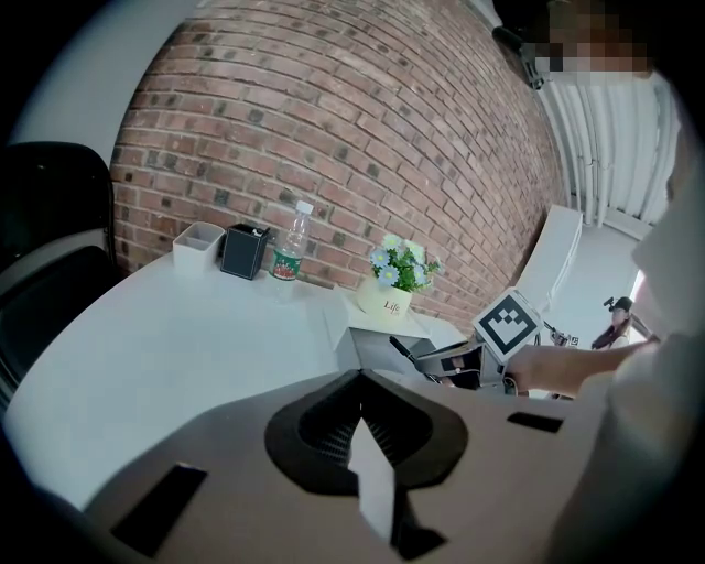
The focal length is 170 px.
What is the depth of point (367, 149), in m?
0.41
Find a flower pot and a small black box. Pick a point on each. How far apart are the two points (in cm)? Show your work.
Flower pot: at (382, 302), depth ≈ 34.2 cm
Small black box: at (246, 241), depth ≈ 34.6 cm
Difference in the image plane ≈ 34.4 cm
Depth difference = 34.6 - 34.2 = 0.4 cm
Straight-line distance = sqrt(difference in the image plane^2 + depth difference^2) = sqrt(34.4^2 + 0.4^2) = 34.4 cm
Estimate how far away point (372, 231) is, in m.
0.54
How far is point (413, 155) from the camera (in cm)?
45.1
